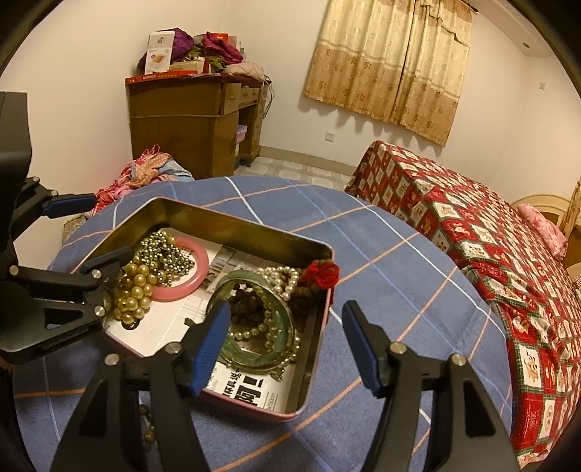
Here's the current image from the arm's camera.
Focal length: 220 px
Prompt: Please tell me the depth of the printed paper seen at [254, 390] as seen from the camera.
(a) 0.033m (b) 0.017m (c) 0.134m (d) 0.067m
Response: (c) 0.134m

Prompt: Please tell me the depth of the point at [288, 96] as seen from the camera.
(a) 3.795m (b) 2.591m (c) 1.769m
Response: (c) 1.769m

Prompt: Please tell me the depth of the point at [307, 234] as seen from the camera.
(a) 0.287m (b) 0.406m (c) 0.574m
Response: (a) 0.287m

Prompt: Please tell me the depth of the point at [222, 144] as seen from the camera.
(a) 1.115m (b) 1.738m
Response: (a) 1.115m

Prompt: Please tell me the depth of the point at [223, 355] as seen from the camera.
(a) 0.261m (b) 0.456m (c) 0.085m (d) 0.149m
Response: (d) 0.149m

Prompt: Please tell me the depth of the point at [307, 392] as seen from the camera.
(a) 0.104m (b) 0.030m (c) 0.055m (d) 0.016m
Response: (a) 0.104m

